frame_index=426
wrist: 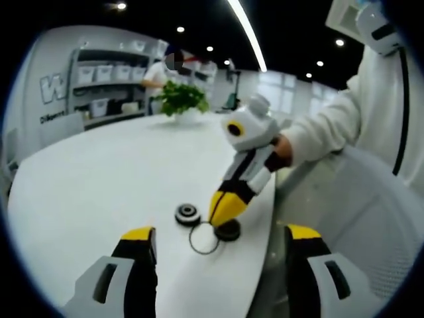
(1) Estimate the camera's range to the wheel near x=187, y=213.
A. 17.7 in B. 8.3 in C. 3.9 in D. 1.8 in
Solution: B
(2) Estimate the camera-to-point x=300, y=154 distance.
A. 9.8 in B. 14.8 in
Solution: A
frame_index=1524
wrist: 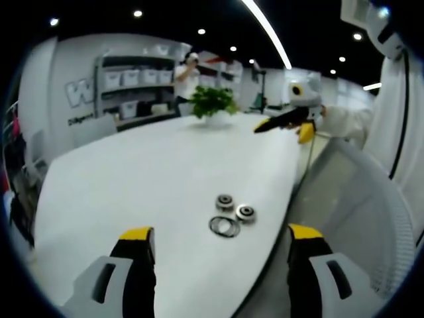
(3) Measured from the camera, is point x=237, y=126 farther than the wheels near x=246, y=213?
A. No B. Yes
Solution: B
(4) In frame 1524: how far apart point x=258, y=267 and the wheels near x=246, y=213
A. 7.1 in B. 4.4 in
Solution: B
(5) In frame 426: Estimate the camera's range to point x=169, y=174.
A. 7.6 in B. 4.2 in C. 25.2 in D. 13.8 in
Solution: D
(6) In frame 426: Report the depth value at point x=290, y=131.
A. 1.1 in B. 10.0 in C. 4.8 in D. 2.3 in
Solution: B
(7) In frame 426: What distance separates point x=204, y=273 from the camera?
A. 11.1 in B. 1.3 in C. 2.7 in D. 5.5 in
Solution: D
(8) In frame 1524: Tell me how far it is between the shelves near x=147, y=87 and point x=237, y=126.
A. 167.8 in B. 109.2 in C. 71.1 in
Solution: C
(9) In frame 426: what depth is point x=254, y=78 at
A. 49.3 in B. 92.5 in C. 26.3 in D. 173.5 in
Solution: D
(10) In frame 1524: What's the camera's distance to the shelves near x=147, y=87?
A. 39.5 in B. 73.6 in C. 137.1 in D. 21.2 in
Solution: B
